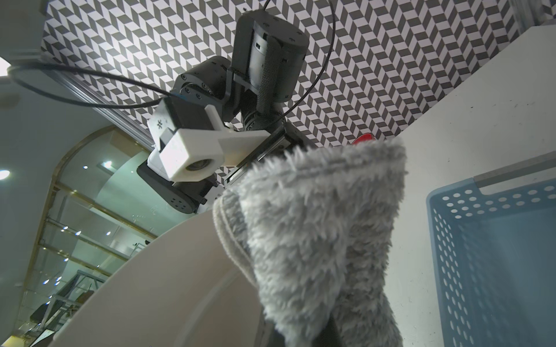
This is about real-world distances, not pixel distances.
From the spot at pixel column 198, row 57, how far is the spot at pixel column 466, row 81?

That's roughly 71.0 cm.

Checking: how far is the spot at pixel column 198, row 57 from my camera right now?

It's about 53.4 cm away.

How far away from the viewer does the spot at pixel column 318, row 120 sit?

62.9 cm.

